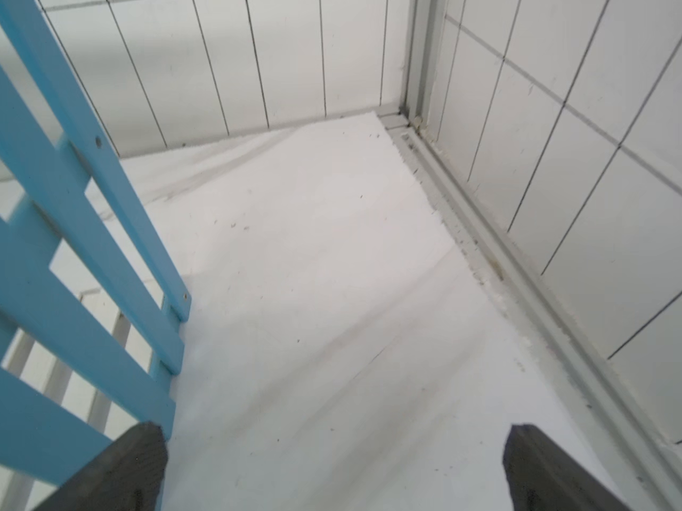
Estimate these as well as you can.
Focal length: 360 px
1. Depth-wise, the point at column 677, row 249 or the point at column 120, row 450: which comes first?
point at column 120, row 450
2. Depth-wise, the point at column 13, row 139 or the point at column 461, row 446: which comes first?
point at column 13, row 139
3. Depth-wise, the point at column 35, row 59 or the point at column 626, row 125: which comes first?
point at column 35, row 59
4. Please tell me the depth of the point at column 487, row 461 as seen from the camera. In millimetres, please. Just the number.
207
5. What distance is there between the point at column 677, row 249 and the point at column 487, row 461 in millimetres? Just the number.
162
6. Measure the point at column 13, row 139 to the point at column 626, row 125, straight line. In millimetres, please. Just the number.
313
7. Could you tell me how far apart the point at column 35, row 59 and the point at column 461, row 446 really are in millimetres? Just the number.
265
